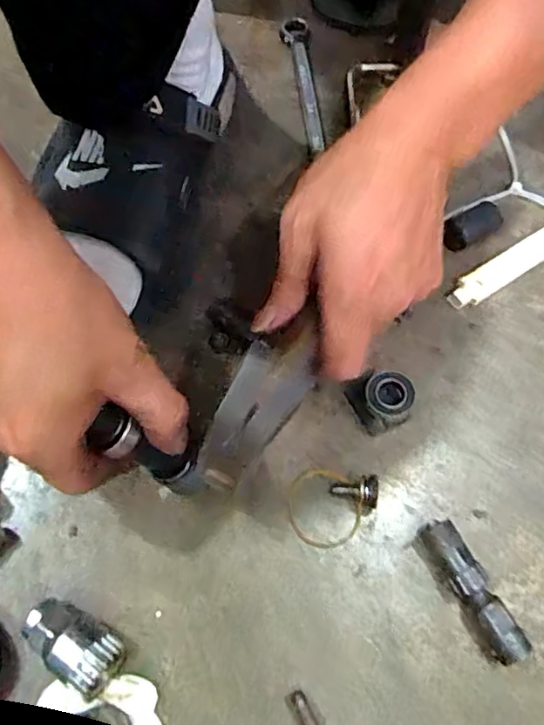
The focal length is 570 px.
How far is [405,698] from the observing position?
30.6cm

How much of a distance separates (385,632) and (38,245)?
26.9 cm

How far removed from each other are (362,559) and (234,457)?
0.322ft

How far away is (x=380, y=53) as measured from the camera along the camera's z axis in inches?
19.58

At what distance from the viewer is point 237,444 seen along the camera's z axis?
0.360 m

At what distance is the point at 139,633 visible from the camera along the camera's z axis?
31.5cm

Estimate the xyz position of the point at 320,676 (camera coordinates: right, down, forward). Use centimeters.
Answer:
(2.6, 17.1, 30.8)

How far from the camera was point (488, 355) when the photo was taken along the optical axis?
0.395 m

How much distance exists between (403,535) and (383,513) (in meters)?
0.017

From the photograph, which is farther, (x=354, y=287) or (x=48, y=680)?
(x=48, y=680)

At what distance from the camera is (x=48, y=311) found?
0.228 meters

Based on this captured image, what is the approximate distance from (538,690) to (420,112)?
31.2 cm

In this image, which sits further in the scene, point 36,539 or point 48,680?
point 36,539

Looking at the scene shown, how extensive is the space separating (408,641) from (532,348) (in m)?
0.214

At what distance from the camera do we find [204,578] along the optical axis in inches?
12.91

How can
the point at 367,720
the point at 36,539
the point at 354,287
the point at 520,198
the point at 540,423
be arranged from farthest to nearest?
the point at 520,198, the point at 540,423, the point at 36,539, the point at 367,720, the point at 354,287

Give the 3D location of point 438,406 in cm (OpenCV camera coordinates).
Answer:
(11.1, 2.9, 37.9)

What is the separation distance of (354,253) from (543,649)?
0.249 metres

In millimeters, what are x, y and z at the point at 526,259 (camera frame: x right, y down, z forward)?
(187, -76, 418)

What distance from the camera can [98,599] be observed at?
1.055 feet

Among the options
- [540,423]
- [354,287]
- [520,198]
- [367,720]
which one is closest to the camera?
[354,287]

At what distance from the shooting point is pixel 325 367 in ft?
0.938

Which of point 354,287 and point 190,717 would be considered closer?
point 354,287
